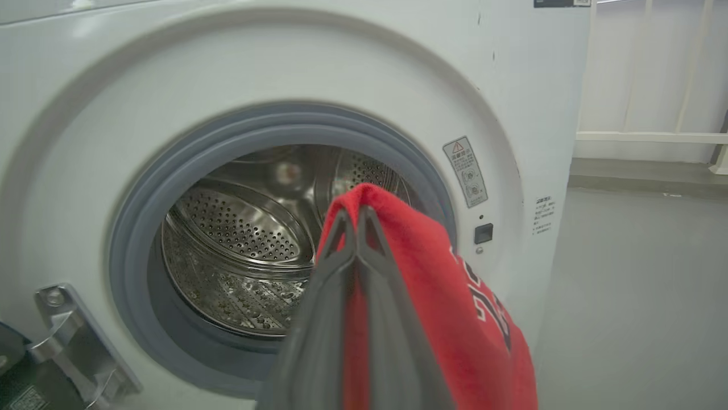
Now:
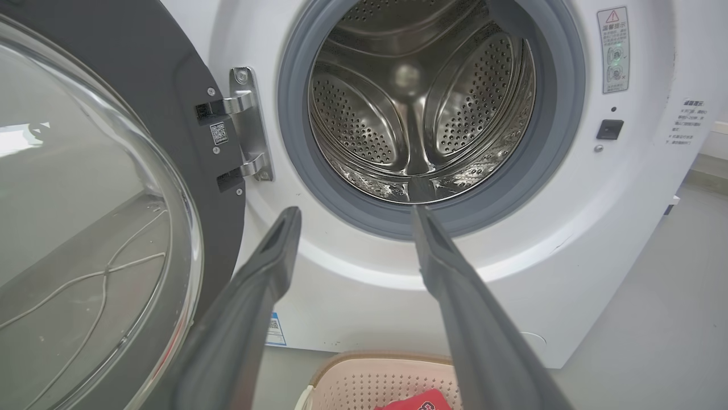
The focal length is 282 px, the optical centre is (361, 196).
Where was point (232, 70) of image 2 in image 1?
[38, 295]
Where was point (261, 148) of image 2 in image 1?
[110, 364]
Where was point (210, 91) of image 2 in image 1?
[3, 356]
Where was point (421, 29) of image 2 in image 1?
hidden
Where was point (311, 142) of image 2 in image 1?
[180, 326]
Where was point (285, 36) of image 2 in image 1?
[102, 240]
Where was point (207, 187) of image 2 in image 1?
out of view
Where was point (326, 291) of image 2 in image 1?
out of view
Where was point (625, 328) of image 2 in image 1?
[550, 348]
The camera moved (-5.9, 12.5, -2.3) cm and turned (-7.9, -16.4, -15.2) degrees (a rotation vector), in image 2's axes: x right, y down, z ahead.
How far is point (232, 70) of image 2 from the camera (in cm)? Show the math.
Same point in image 1: (38, 295)
Lens distortion: too large to triangulate
Estimated depth ≈ 31.7 cm
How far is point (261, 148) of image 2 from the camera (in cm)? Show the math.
Same point in image 1: (110, 364)
Lens distortion: too large to triangulate
Estimated depth ≈ 36.3 cm
